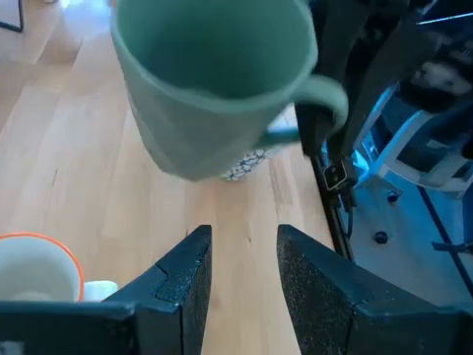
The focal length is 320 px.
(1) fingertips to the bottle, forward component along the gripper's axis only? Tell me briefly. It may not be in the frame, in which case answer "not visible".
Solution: not visible
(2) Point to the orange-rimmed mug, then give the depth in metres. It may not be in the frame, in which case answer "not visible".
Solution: (4, 271), 0.244 metres
